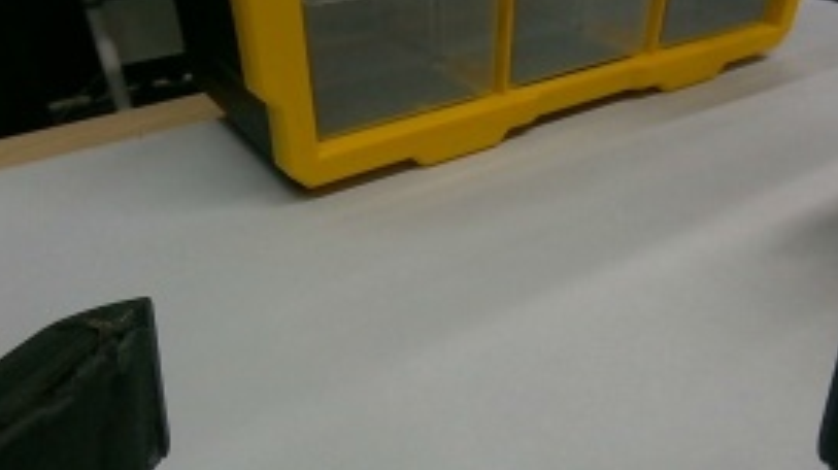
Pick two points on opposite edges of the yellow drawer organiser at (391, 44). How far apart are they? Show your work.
Physical span ≈ 37.4 cm
Edges: (193, 58), (749, 58)
Span in pixels = 749 - 193 = 556 px
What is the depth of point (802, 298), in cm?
27.5
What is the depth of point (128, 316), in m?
0.083
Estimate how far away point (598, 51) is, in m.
0.410
